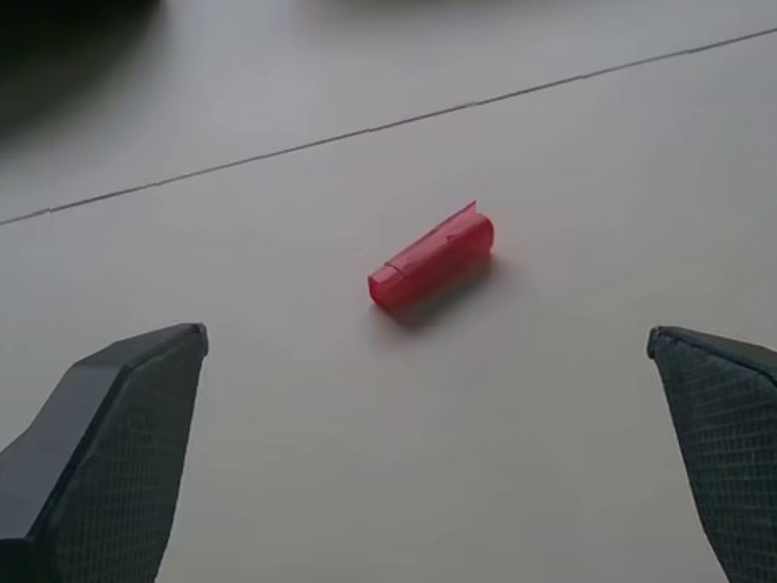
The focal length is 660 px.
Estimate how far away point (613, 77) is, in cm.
21.9
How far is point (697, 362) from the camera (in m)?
0.089
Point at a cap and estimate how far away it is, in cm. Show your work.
Location: (430, 260)
Endpoints: (378, 306), (492, 225)
Size in pixels = √((492 - 378)² + (306 - 225)²) = 140 px
True size ≈ 3.7 cm
Depth = focal length · true size / size in pixels = 660 · 3.7 / 140 = 17.4 cm
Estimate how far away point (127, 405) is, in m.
0.071
